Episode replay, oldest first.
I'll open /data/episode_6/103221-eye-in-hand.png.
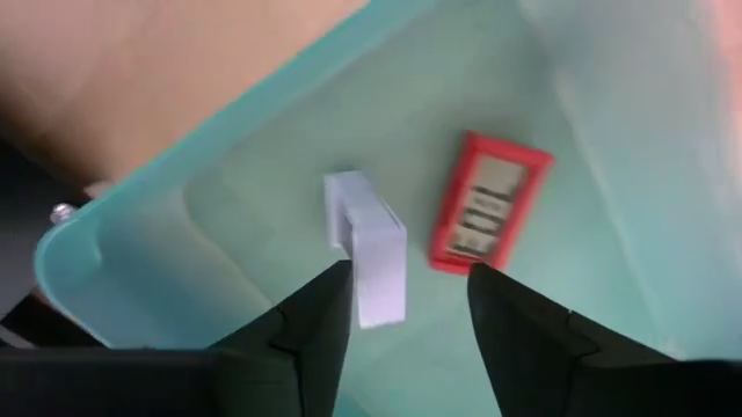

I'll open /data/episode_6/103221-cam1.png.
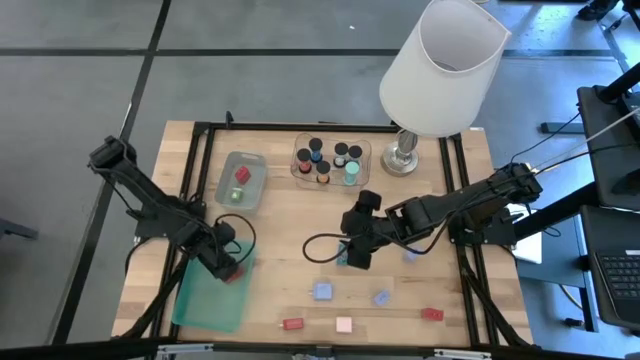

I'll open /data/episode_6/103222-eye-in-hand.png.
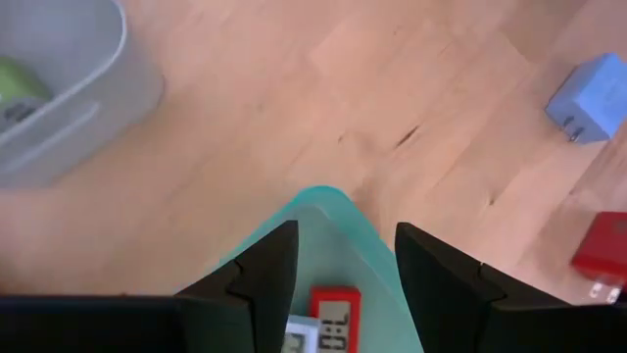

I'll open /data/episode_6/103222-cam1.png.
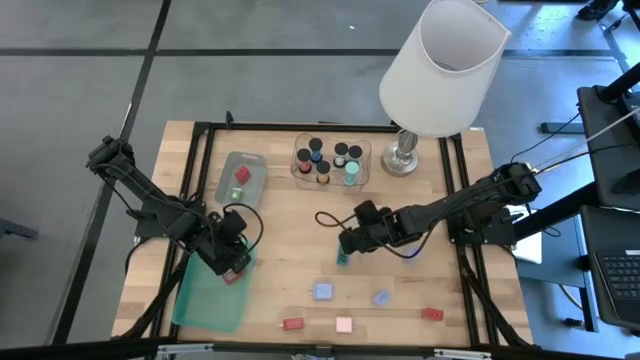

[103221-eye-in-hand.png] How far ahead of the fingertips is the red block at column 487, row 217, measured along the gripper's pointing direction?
Ignoring sideways offset, the red block at column 487, row 217 is ahead of the fingertips along the gripper's axis by 0.059 m.
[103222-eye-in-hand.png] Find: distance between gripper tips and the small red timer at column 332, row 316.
The Euclidean distance from the gripper fingertips to the small red timer at column 332, row 316 is 0.133 m.
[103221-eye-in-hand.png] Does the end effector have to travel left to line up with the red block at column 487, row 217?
no
